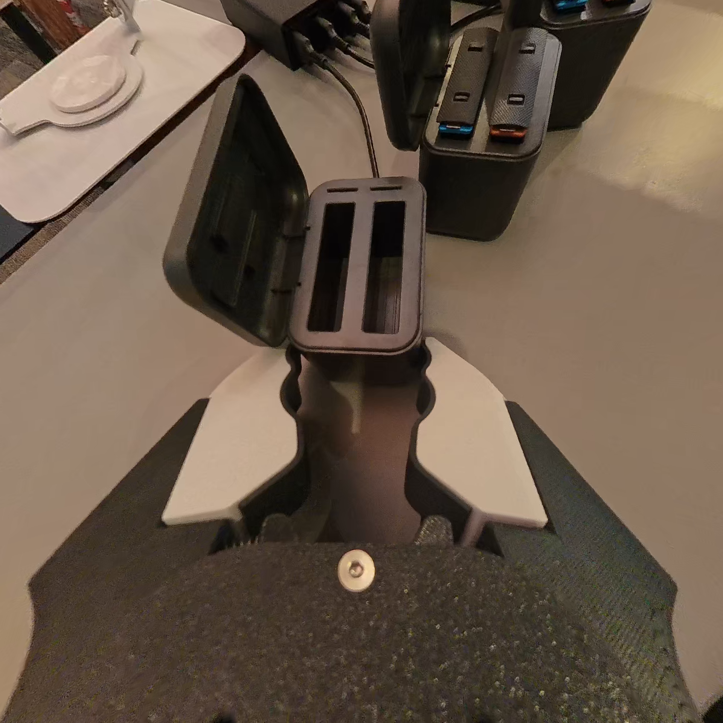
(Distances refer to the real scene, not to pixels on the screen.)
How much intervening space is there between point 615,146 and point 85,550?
0.892 feet

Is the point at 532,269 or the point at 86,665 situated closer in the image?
the point at 86,665

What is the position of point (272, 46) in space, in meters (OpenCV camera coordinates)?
(-0.067, -0.236, 0.228)

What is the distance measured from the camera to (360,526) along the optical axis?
0.128m

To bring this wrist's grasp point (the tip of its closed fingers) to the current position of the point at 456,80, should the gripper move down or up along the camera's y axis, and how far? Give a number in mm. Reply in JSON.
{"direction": "up", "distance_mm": 105}

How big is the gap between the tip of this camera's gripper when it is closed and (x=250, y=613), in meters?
0.111

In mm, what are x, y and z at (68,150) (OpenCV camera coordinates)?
(-221, -159, 228)

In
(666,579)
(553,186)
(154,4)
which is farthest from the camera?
(154,4)

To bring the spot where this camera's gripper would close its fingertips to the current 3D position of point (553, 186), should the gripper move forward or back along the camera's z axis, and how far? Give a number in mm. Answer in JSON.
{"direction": "forward", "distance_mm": 24}

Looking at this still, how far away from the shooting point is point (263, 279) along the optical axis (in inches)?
4.17

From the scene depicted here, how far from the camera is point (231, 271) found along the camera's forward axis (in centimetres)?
8.8

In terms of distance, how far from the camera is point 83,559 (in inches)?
2.09

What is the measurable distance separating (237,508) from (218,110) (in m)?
0.104

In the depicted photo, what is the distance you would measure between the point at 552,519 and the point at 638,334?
124 millimetres

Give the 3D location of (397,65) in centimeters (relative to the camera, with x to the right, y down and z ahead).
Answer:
(1.2, -9.7, 10.0)

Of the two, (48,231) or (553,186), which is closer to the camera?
(553,186)

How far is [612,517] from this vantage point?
6.1 centimetres

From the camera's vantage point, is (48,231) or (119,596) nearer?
(119,596)

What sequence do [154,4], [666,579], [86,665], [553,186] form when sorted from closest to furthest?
[86,665] < [666,579] < [553,186] < [154,4]

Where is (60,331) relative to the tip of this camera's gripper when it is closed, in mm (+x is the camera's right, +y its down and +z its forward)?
(-179, -8, 38)

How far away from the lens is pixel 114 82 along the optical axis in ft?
0.768

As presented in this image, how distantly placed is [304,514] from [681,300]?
197mm

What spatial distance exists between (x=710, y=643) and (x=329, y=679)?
149 mm

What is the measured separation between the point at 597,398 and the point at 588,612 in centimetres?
10.9

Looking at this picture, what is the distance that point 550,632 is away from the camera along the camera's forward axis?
0.043m

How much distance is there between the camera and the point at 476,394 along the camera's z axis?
0.094m

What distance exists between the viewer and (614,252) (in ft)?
0.496
